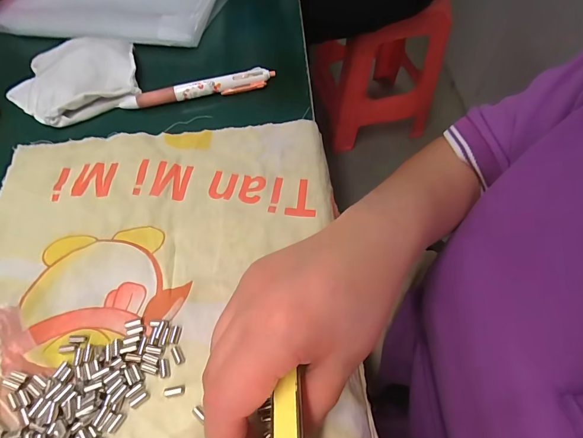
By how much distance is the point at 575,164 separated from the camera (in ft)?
0.663

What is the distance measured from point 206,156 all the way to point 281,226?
3.63 inches

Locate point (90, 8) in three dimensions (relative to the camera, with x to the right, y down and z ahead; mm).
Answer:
(-213, -224, 375)

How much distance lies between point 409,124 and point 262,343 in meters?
1.254

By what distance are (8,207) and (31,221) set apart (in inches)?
0.97

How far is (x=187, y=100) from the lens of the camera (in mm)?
330

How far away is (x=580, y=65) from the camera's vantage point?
229 millimetres

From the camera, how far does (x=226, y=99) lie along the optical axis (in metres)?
0.333

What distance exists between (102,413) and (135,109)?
0.247 metres

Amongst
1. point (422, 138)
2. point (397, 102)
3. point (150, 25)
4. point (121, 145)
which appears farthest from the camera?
point (422, 138)

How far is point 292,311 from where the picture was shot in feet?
0.500

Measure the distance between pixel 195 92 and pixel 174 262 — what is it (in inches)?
6.57

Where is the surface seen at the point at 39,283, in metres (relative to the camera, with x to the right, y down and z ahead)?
(-0.170, 0.044, 0.239)

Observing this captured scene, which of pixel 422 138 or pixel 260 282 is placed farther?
pixel 422 138

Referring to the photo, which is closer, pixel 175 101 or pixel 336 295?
pixel 336 295

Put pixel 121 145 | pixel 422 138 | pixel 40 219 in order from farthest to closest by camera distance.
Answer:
pixel 422 138 → pixel 121 145 → pixel 40 219

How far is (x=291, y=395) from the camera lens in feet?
0.518

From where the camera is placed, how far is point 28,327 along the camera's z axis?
223mm

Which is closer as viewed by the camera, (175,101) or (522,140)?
(522,140)

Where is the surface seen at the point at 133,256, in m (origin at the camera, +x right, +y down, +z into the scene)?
(-0.111, 0.026, 0.248)

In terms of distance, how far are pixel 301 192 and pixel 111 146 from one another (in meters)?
0.169

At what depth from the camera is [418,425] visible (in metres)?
0.295

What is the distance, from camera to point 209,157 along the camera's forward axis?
0.293 metres
